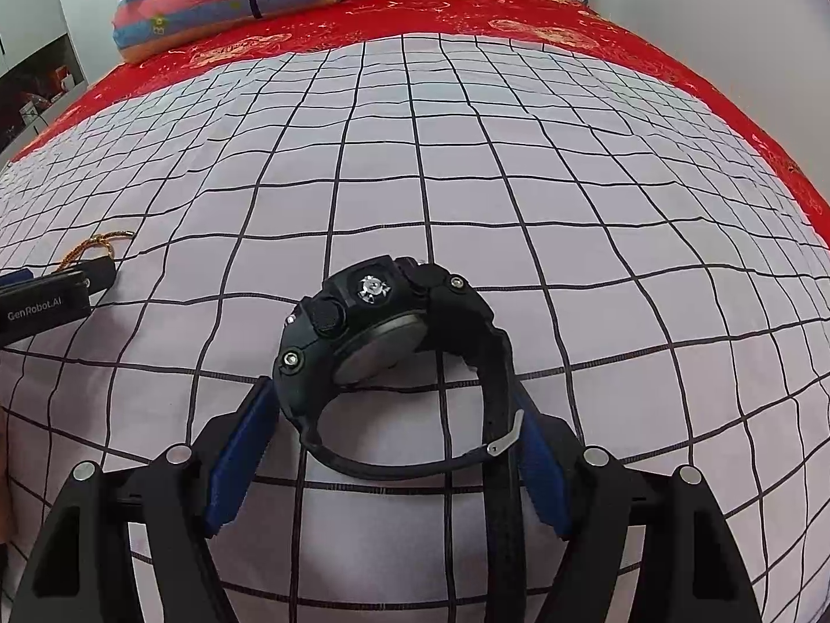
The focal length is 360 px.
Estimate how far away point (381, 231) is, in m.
0.17
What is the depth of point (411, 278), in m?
0.10
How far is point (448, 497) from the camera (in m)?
0.10
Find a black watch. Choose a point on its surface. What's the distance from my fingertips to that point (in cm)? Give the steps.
Where the fingertips would meet: pixel (391, 396), depth ≈ 12.9 cm
Black watch: pixel (384, 309), depth ≈ 9.0 cm
Ahead = object depth − fingertip depth = 9.0 − 12.9 = -3.9 cm
Right of the fingertips ≈ -0.2 cm
Down from the fingertips ≈ -3.4 cm
Total distance = √(ahead² + right² + down²) = √((-3.9)² + (-0.2)² + (-3.4)²) = 5.2 cm
